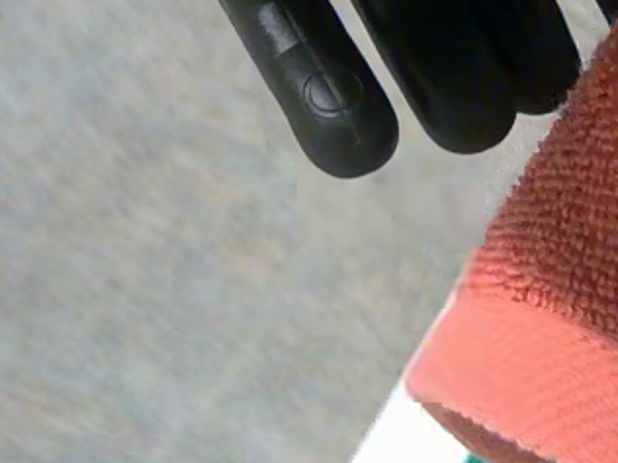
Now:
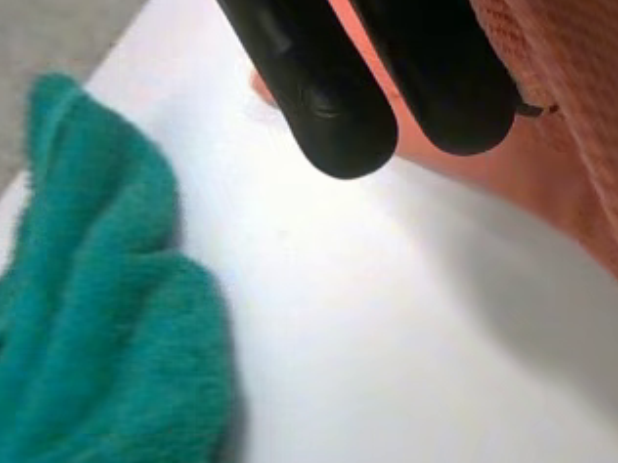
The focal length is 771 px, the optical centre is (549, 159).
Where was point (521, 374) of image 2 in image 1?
out of view
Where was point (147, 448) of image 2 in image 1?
out of view
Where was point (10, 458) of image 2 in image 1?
out of view
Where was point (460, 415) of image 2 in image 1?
out of view
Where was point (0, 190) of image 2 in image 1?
[388, 393]
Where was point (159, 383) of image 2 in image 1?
out of view
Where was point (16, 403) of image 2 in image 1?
out of view
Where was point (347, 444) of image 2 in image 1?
out of view
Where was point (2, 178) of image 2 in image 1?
[390, 382]
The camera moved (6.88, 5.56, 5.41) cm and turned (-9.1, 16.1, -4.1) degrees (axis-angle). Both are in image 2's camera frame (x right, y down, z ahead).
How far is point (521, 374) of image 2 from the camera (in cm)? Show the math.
Match in image 1: out of view, so can't triangulate
Estimated depth ≈ 15.5 cm
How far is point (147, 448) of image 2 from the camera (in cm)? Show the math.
Match in image 1: out of view, so can't triangulate
Estimated depth ≈ 17.9 cm
